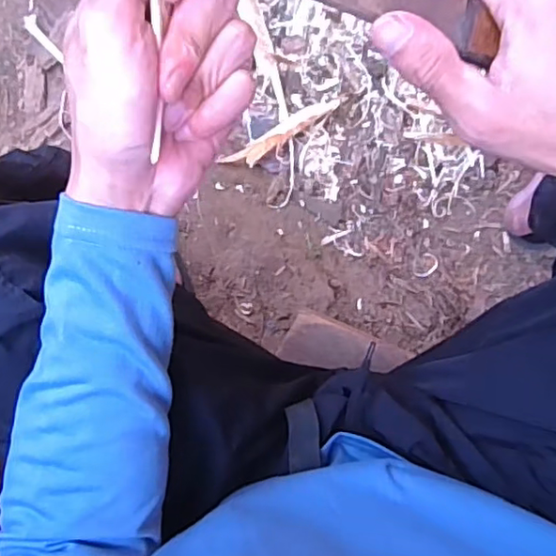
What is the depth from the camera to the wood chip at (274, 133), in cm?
81.2
